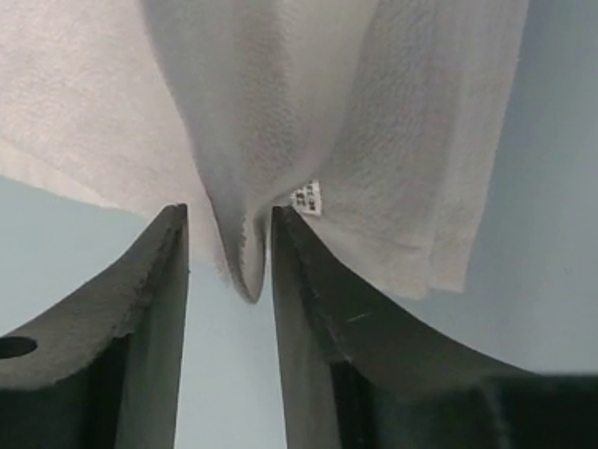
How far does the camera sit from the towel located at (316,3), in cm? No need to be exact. 15
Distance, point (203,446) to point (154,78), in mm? 126
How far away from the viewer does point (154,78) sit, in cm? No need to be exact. 18
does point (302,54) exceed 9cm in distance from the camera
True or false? true
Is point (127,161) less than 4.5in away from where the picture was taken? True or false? false
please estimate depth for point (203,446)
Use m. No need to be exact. 0.21
